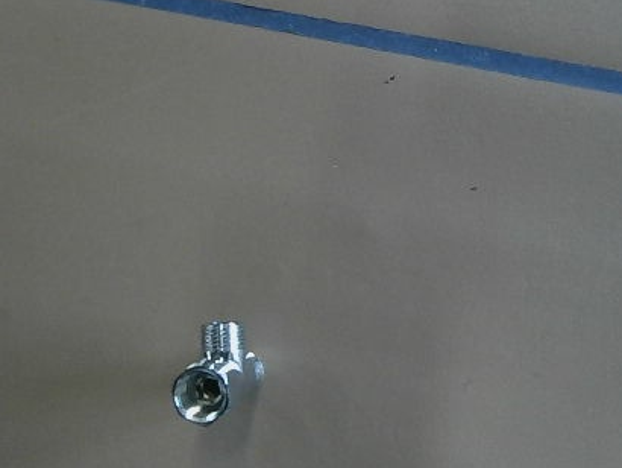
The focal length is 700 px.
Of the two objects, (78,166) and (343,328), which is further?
(78,166)

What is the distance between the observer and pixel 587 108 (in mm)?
313

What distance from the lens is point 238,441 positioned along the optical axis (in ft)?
1.131

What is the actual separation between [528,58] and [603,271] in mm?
104

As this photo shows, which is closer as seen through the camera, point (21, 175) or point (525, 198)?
point (525, 198)

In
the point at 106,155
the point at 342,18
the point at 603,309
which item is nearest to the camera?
the point at 603,309

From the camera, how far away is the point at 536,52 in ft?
1.045

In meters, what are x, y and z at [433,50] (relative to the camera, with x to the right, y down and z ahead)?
(0.057, -0.086, 0.329)

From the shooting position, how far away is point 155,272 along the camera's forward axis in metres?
0.355

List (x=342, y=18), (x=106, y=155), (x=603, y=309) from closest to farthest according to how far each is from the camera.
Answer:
(x=603, y=309)
(x=342, y=18)
(x=106, y=155)

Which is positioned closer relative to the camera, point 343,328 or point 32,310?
point 343,328

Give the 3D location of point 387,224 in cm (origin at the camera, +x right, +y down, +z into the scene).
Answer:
(3.6, -0.5, 33.1)

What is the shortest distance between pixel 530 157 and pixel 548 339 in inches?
3.34

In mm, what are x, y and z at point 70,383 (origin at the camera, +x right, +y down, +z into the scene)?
(-120, 76, 364)

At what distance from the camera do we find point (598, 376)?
309mm

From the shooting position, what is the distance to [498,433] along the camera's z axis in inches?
12.52

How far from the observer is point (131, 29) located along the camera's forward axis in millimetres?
360

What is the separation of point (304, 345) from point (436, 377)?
0.214ft

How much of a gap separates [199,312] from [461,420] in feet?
0.451

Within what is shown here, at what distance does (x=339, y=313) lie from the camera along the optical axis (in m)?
0.335

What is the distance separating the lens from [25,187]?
0.371 meters

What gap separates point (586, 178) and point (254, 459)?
0.680 ft

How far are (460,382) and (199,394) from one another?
0.390ft
